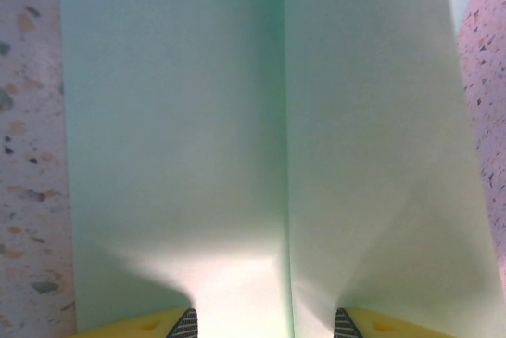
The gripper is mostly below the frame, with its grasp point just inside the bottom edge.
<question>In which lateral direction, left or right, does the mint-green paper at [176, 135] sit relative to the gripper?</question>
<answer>Left.</answer>
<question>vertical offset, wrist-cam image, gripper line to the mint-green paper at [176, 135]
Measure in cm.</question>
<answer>Up by 5.0 cm.</answer>
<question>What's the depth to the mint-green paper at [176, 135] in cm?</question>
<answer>Approximately 7.0 cm.</answer>
